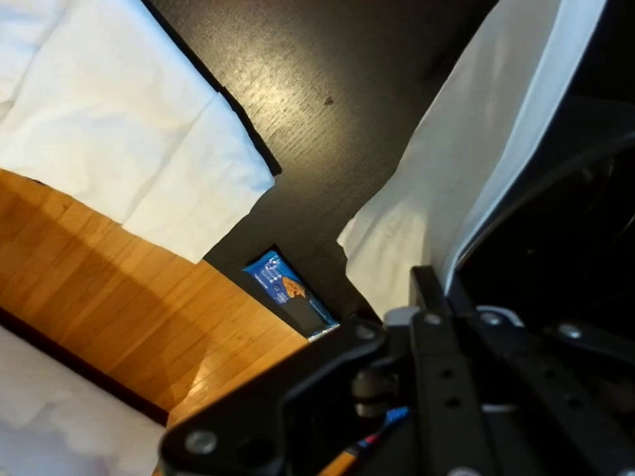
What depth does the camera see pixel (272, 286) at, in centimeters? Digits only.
59.5
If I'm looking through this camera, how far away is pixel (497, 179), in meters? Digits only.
0.142
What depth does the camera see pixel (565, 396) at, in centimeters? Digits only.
8.8
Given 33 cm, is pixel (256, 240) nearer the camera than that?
no
